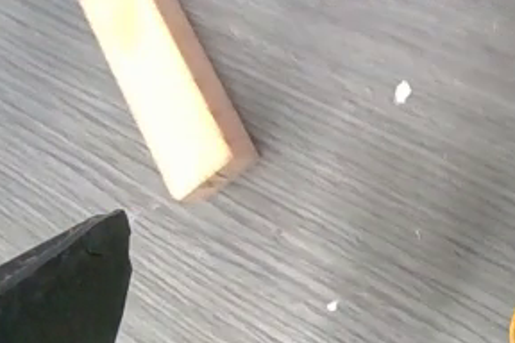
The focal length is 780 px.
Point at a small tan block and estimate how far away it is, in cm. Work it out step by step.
Pixel: (190, 124)
Opposite edges: (124, 95), (204, 55)
Size in the image = sqrt((204 - 124)^2 + (95 - 55)^2) = 89 px
Real size: about 2.7 cm
Distance from the camera = focal length * real size / size in the image = 780 * 2.7 / 89 = 23.7 cm
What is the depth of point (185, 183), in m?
0.221
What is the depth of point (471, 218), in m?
0.197
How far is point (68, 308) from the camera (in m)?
0.121
